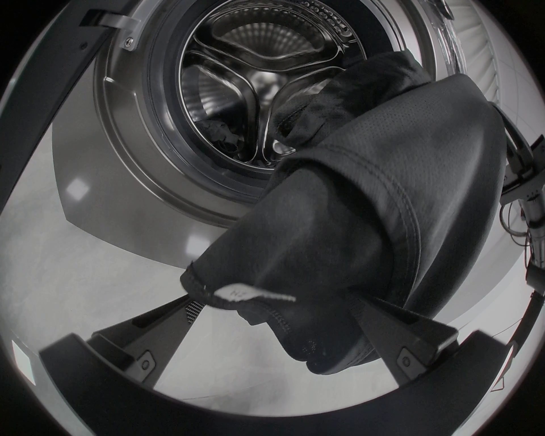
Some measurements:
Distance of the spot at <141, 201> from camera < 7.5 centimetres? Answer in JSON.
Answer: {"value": false}
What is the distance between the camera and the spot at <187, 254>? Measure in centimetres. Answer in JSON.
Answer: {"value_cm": 31}
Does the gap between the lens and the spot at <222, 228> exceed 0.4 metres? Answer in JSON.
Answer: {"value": false}
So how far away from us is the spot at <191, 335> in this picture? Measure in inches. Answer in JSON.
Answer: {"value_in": 11}
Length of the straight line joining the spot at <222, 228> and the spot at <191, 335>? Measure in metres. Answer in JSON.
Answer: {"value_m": 0.29}
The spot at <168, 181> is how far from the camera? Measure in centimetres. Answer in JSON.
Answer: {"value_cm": 17}
